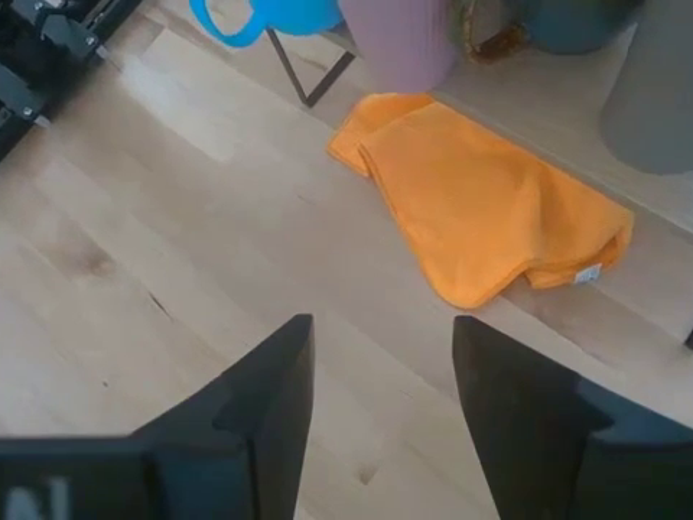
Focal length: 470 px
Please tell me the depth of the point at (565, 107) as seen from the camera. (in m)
0.270
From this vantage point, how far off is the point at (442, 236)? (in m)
0.404
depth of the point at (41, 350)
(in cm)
47.0
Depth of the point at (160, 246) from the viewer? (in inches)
18.6
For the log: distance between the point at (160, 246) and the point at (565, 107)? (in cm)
37.9
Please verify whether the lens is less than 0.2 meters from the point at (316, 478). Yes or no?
No
